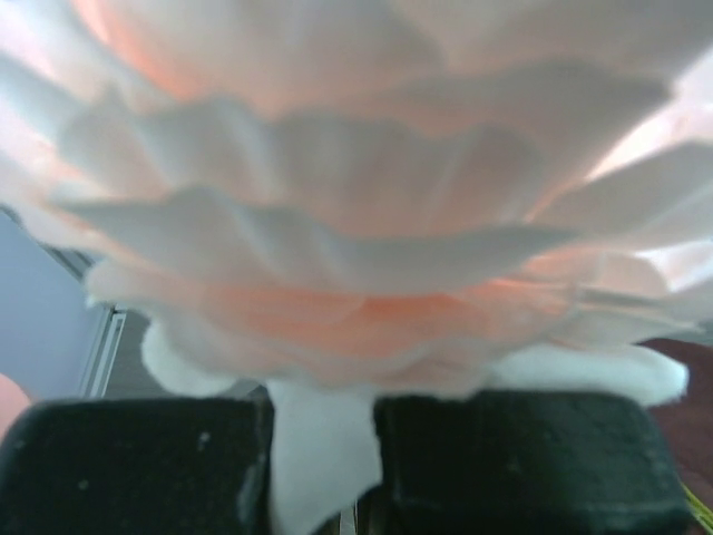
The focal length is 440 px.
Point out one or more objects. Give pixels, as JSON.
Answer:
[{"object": "pale pink rose sprig", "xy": [357, 223]}]

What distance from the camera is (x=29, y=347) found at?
59.7cm

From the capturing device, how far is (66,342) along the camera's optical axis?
26.36 inches

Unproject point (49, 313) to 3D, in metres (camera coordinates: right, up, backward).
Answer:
(-0.456, -0.065, -0.640)

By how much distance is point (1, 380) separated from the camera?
0.889 feet

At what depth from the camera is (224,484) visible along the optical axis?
1.19 inches

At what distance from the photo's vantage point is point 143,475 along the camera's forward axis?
0.031 m

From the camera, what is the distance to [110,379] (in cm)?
66.0

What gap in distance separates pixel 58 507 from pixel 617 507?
3.8 cm

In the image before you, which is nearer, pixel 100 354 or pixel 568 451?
pixel 568 451

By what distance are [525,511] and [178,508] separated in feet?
0.077

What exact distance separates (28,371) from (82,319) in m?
0.136

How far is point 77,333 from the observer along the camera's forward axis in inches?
27.43

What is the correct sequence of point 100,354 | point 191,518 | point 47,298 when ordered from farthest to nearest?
point 100,354, point 47,298, point 191,518

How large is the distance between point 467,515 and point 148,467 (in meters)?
0.022

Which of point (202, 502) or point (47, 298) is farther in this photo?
point (47, 298)

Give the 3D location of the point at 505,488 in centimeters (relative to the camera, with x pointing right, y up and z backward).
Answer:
(1.0, -1.5, -3.0)

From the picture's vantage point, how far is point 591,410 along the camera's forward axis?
34 mm
